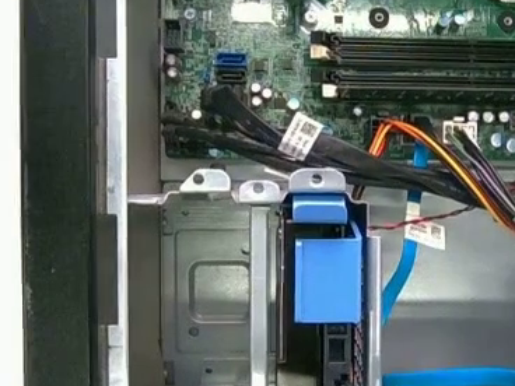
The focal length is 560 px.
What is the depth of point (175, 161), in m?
0.31
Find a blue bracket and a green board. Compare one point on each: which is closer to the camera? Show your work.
Blue bracket: pixel (329, 267), depth: about 17.3 cm
Green board: pixel (233, 4), depth: about 30.8 cm
Comparison: 17.3 < 30.8
Closer to the camera: blue bracket
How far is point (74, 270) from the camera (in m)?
0.15
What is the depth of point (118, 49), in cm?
15.8
